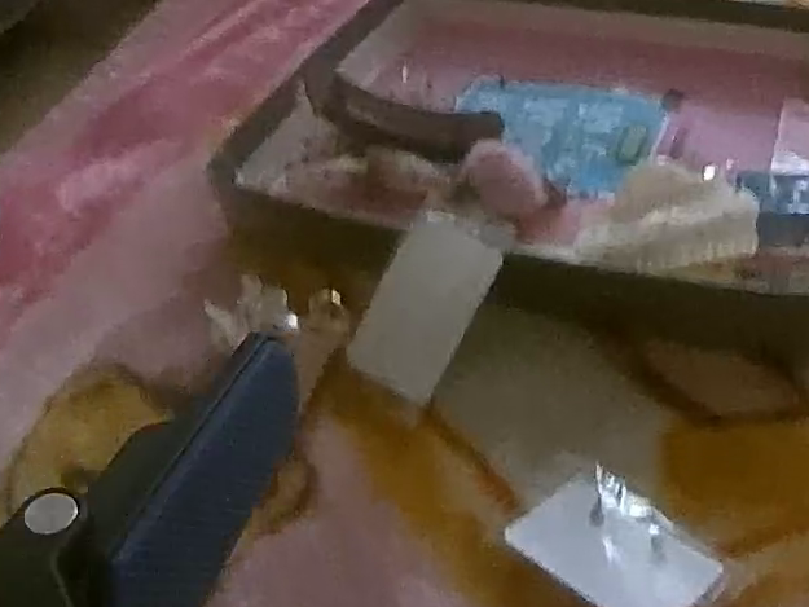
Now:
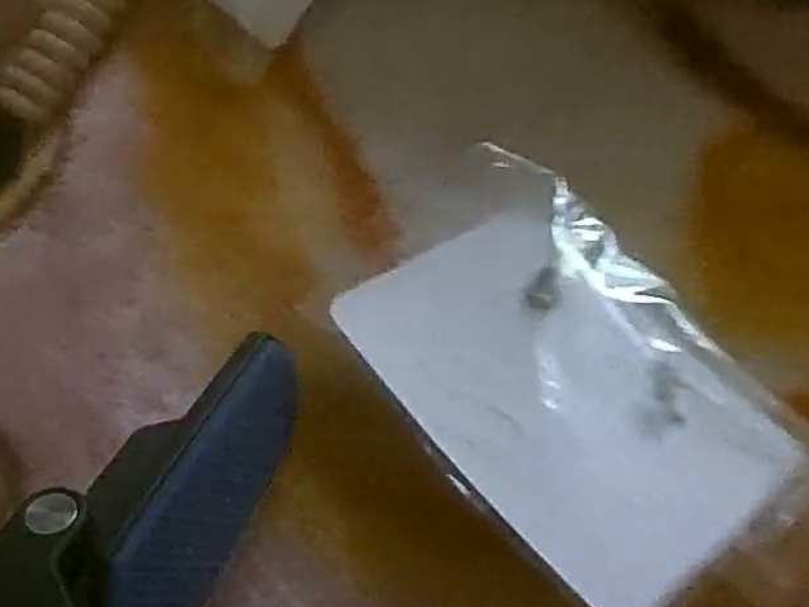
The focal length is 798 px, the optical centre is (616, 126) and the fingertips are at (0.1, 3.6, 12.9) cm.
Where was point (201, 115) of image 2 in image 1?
[393, 449]
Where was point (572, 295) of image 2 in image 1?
[611, 514]
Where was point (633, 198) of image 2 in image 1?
[631, 466]
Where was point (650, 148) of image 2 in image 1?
[635, 440]
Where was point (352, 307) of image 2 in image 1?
[510, 536]
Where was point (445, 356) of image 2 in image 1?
[562, 547]
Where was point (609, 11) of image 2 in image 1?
[602, 365]
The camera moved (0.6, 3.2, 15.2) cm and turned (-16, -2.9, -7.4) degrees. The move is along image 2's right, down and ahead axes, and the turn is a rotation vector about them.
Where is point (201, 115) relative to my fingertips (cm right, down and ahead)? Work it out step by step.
Match in image 1: (393, 449)
Lens distortion: large, but it mostly cancels out here
Without the rotation = (393, 449) rotated by (16, 2.9, 7.4) degrees = (426, 183)
Disparity in x = 426 - 201 = 225 px
Pixels from centre = 426 - 616 = -190 px
Depth = (focal length * move right - pixels from centre * move ahead) / disparity = (798 * 0.6 - (-190) * 15.2) / 225 = (478.8 - (-2888)) / 225 = 3366.8 / 225 = 15.0 cm
Right of the camera ≈ -8.7 cm
Down from the camera ≈ -0.2 cm
Offset = (right, down, depth) - fingertips = (-8.7, -0.2, 15.0) - (0.1, 3.6, 12.9) = (-8.8, -3.8, 2.1) cm
Would closing now pinch that exact spot? no
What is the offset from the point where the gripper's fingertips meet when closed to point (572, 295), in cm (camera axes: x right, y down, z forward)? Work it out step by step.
Match in image 1: (611, 514)
Lens distortion: too large to triangulate
Depth by eye ≈ 11.7 cm
Right of the camera = (x - centre x) * depth / focal length = (572 - 616) * 11.7 / 798 = -0.6 cm
Down from the camera = (y - centre y) * depth / focal length = (295 - 126) * 11.7 / 798 = 2.5 cm
Offset = (right, down, depth) - fingertips = (-0.6, 2.5, 11.7) - (0.1, 3.6, 12.9) = (-0.7, -1.1, -1.2) cm
Would closing now pinch that exact spot? maybe
